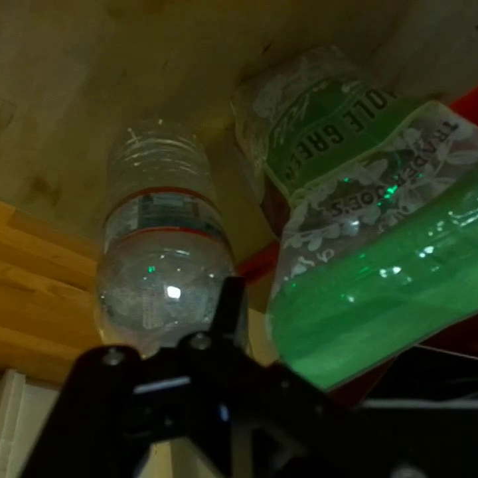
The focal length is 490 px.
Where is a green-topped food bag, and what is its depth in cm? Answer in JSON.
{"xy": [415, 218], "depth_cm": 17.7}
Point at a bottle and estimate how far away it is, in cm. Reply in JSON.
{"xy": [166, 263], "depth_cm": 19.5}
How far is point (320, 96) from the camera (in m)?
0.226
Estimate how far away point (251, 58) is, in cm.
30.7
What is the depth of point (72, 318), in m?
1.496
